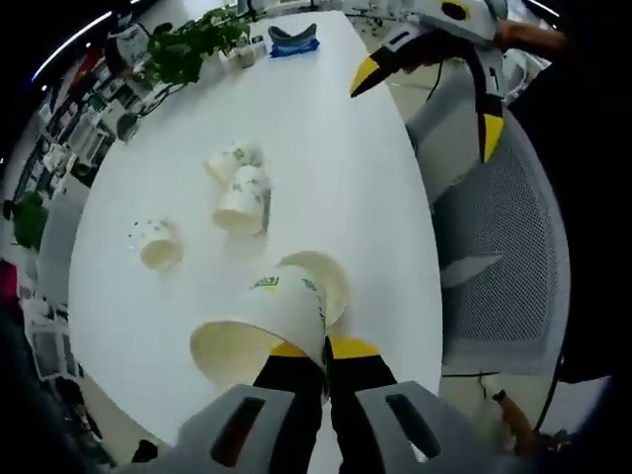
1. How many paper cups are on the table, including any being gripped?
Five cups.
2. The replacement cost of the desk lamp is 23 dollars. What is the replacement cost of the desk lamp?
The replacement cost of the desk lamp is 23 dollars.
3. Depth reading at the point at <299, 94>? Give it in millimetres. Answer in JSON.
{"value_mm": 410}
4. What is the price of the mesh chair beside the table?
The photo cannot tell.
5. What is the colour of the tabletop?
The tabletop is white.
